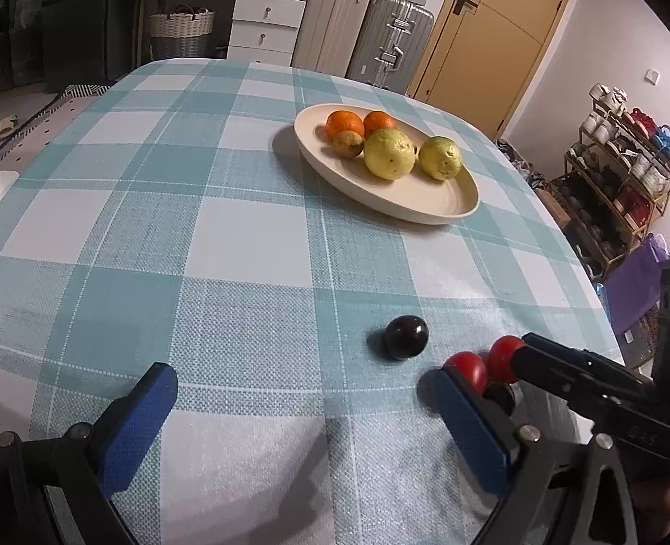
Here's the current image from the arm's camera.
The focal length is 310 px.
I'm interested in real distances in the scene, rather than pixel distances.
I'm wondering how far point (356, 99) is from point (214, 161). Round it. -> Estimated: 37 centimetres.
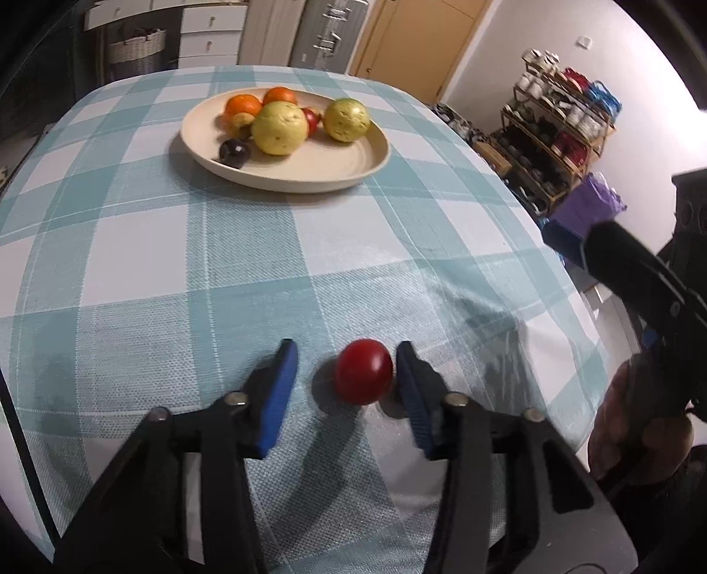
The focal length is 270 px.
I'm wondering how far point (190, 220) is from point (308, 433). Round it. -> Estimated: 19 centimetres.
